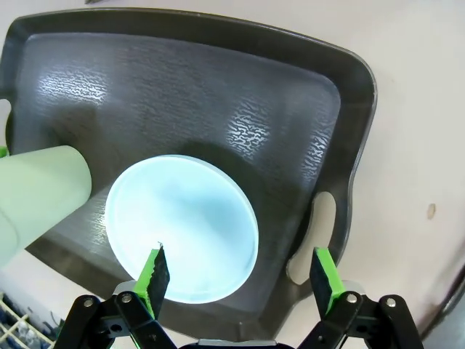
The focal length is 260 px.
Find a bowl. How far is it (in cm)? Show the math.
Location: (182, 228)
Opposite edges: (112, 184), (252, 270)
Span in pixels = sqrt((252 - 112)^2 + (270 - 184)^2) = 164 px
Real span: about 11.2 cm
Distance = focal length * real span / span in pixels = 260 * 11.2 / 164 = 17.8 cm
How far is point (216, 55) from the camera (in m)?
0.189
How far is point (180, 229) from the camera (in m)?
0.177
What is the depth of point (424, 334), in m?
0.213
